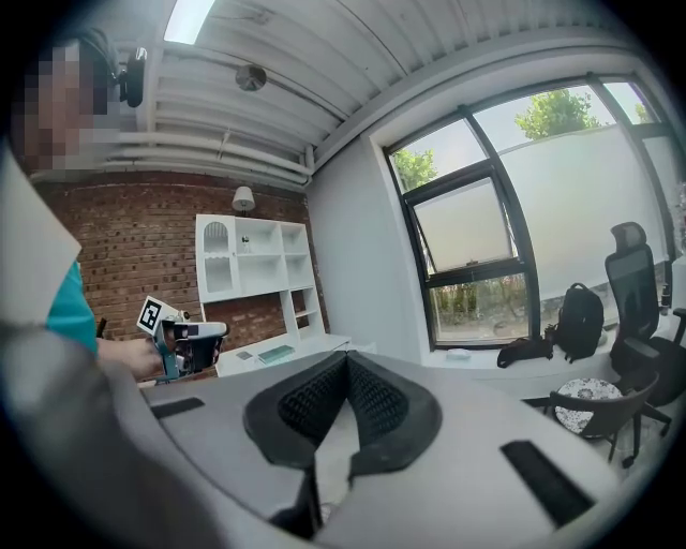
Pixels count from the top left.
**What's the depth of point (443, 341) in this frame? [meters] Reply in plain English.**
Looks like 1.40 meters.

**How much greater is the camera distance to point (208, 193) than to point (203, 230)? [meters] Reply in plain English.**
Roughly 0.27 meters farther from the camera.

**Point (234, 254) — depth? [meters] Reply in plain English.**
The camera is 1.09 meters from point (234, 254).

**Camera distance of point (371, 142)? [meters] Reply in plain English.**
Close to 1.34 meters.

